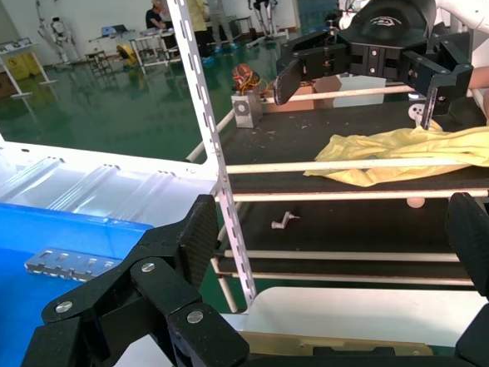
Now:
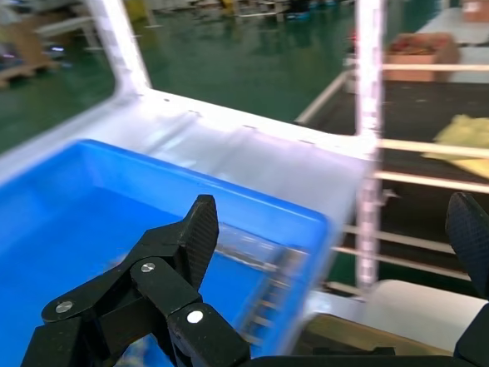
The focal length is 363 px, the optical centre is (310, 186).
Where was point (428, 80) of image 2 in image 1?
[312, 108]
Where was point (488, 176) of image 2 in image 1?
[357, 183]
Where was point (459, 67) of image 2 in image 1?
[334, 94]
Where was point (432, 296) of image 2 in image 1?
[307, 294]
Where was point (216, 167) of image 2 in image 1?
[73, 204]
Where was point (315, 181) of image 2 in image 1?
[168, 203]
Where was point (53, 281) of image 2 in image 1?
out of view
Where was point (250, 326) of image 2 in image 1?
hidden
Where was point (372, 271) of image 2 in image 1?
[249, 281]
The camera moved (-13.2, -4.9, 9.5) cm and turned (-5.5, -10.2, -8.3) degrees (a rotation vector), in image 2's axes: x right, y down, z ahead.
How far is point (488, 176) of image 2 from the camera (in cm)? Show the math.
Match in image 1: (357, 183)
Lens distortion: small
Corrected for the turn = (357, 183) rotated by (5.5, 10.2, 8.3) degrees = (428, 159)
Parallax in x = 428 − 488 = -60 px
Pixels from centre = 428 − 310 = 118 px
Depth = (focal length × move right − pixels from centre × move ahead) / parallax = (363 × (-13.2) − 118 × 9.5) / (-60) = (-4791.6 − 1121) / (-60) = -5912.6 / (-60) = 98.5 cm
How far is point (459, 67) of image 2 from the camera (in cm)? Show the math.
Match in image 1: (334, 94)
Lens distortion: small
Corrected for the turn = (334, 94) rotated by (5.5, 10.2, 8.3) degrees = (419, 62)
Parallax in x = 419 − 459 = -40 px
Pixels from centre = 419 − 310 = 109 px
Depth = (focal length × move right − pixels from centre × move ahead) / parallax = (363 × (-13.2) − 109 × 9.5) / (-40) = (-4791.6 − 1035.5) / (-40) = -5827.1 / (-40) = 145.7 cm
